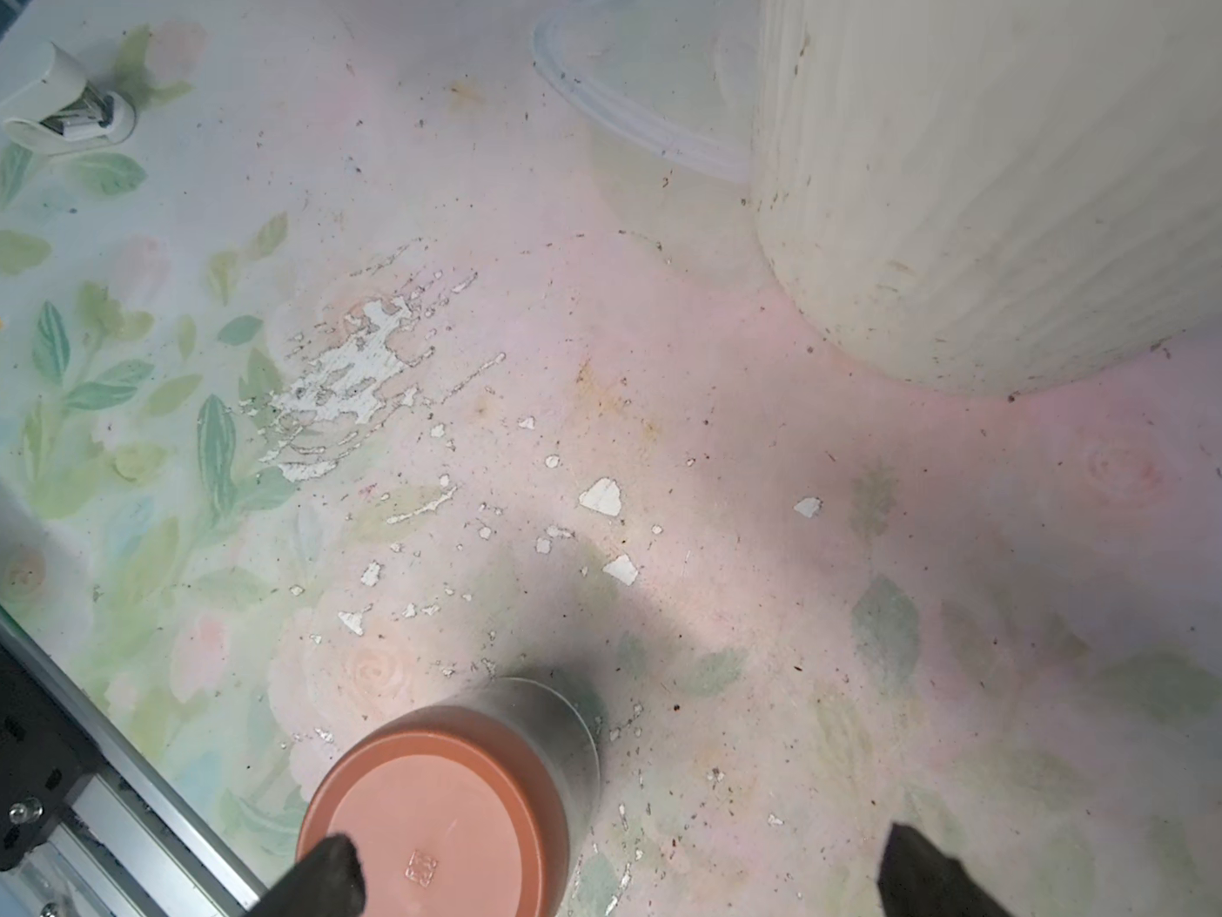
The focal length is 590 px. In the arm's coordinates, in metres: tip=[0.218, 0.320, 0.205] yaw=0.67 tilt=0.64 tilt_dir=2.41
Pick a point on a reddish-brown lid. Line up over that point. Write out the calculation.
Reddish-brown lid: at (440, 797)
Where the gripper would land: (654, 701)
Offset right in the picture ~ -0.060 m
Offset up in the picture ~ -0.014 m
Picture right, in the arm's axes = (cos(yaw), sin(yaw)) = (cos(0.67), sin(0.67)) = (0.784, 0.621)
Picture up, in the arm's axes = (-sin(yaw), cos(yaw)) = (-0.621, 0.784)
Move = offset right * picture right + offset up * picture up = -0.060 * (0.784, 0.621) + (-0.014) * (-0.621, 0.784) = (-0.038, -0.048) m
New position = tip + move = (0.218, 0.320) + (-0.038, -0.048) = (0.180, 0.272) m
Distance to move = sqrt((-0.038)**2 + (-0.048)**2) = 0.061 m
Lined up before the move (within 0.02 m)? 0.061 >= 0.02, so no
